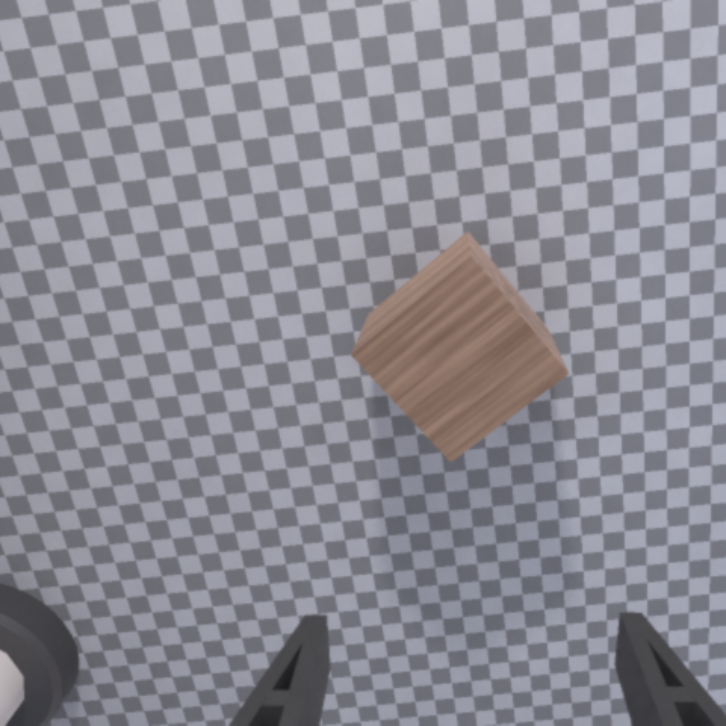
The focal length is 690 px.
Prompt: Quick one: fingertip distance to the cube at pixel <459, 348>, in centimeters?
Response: About 11.8 cm.

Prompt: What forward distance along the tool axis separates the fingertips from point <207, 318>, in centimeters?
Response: About 17.2 cm.

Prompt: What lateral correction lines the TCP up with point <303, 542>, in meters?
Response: Left by 0.076 m.

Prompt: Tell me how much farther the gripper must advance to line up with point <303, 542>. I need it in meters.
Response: About 0.171 m.

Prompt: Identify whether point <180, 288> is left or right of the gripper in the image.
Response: Left.

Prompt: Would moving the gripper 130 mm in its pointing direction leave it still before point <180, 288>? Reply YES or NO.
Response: YES.

